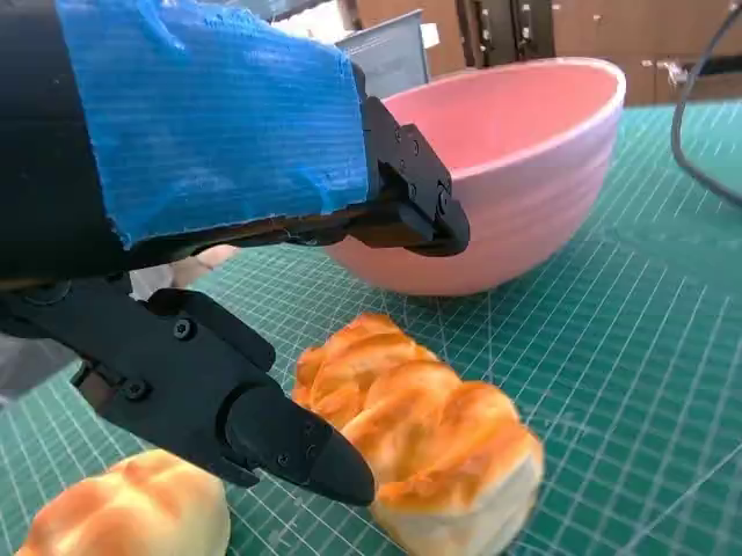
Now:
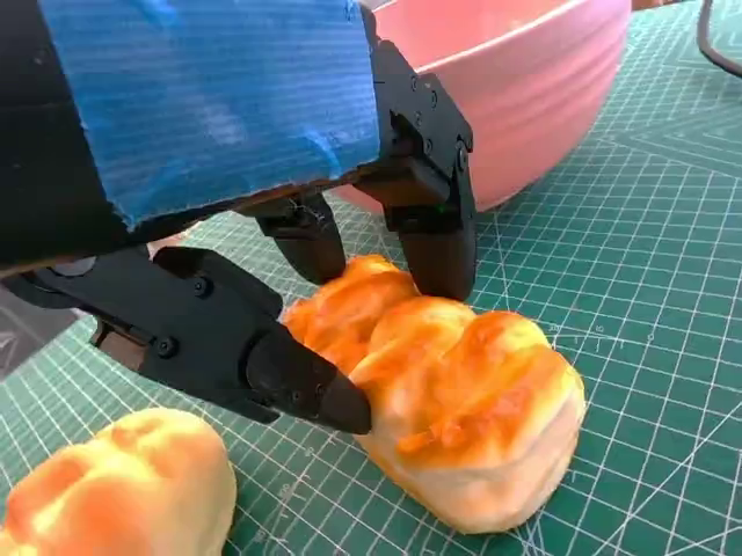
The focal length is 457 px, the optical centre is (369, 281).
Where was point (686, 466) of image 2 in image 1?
[624, 553]
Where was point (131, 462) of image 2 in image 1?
[143, 498]
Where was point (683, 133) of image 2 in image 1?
[665, 235]
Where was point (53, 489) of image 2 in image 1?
[73, 517]
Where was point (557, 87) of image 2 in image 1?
[546, 196]
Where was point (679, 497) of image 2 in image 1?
out of view
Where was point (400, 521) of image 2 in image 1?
out of view
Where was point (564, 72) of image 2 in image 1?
[552, 184]
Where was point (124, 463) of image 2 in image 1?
[137, 499]
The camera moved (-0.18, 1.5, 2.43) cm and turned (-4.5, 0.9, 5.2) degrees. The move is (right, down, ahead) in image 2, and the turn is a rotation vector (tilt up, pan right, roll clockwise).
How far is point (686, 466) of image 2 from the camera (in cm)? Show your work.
Same point in image 1: (624, 553)
Lens distortion: small
Without the rotation = (624, 553) rotated by (4.5, -0.9, -5.2) degrees = (626, 482)
Disparity in x = 626 - 686 = -60 px
Pixels from centre = 626 - 369 = 257 px
Depth = (focal length * move right - pixels from centre * move ahead) / disparity = (457 * (-0.18) - 257 * 2.43) / (-60) = (-82.26 - 624.51) / (-60) = -706.77 / (-60) = 11.8 cm
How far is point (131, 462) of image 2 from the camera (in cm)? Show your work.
Same point in image 1: (143, 498)
Lens distortion: small
Without the rotation = (143, 498) rotated by (4.5, -0.9, -5.2) degrees = (161, 476)
Disparity in x = 161 - 131 = 30 px
Pixels from centre = 161 - 369 = -208 px
Depth = (focal length * move right - pixels from centre * move ahead) / disparity = (457 * (-0.18) - (-208) * 2.43) / 30 = (-82.26 - (-505.44)) / 30 = 423.18 / 30 = 14.1 cm
